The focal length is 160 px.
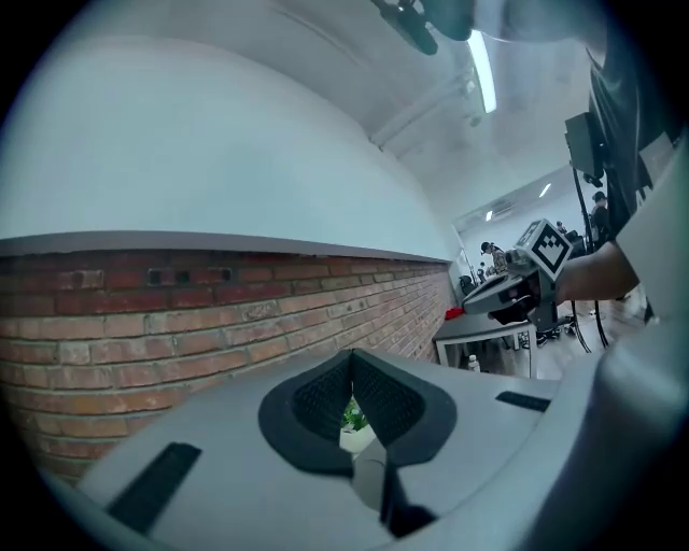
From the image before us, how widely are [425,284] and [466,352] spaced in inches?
47.77

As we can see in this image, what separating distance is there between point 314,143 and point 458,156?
3.060 metres

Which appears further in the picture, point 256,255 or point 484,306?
point 256,255

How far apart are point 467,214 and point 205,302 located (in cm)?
343.9

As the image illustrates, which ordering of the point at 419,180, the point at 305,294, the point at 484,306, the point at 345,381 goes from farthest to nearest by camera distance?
the point at 419,180 > the point at 305,294 > the point at 484,306 > the point at 345,381

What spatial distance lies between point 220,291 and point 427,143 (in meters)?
3.078

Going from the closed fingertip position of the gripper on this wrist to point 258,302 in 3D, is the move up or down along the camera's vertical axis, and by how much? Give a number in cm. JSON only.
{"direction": "down", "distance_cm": 4.0}

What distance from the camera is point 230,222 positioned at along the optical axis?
1.091 ft

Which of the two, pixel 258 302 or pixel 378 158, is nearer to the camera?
pixel 258 302

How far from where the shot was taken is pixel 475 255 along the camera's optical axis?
359.9cm

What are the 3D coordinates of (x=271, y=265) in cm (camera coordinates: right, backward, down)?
(-25.6, -52.4, -2.4)

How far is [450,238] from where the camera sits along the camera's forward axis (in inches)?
105.70

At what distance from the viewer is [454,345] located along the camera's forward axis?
1.572 m

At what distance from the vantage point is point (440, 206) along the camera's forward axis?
9.056 feet

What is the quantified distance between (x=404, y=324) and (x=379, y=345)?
0.303m

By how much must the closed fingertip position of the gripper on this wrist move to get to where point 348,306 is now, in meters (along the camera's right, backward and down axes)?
(-0.003, -0.596, 0.096)

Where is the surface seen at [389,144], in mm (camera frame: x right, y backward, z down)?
(602, -1955, -1835)

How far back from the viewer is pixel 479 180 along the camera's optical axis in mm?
2134

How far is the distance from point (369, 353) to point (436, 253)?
1910 mm

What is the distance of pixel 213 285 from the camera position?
38.0 centimetres

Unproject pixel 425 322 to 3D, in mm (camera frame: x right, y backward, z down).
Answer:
(646, -1237, 414)

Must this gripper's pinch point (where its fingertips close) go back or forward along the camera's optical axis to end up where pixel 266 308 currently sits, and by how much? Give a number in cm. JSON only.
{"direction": "forward", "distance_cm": 35.8}

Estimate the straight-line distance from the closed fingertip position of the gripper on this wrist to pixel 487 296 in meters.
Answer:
0.223

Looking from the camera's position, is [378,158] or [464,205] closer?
[378,158]

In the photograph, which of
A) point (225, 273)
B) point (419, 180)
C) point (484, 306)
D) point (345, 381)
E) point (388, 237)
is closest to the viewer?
point (345, 381)

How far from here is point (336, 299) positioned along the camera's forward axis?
0.672 meters

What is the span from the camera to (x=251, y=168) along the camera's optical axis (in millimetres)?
409
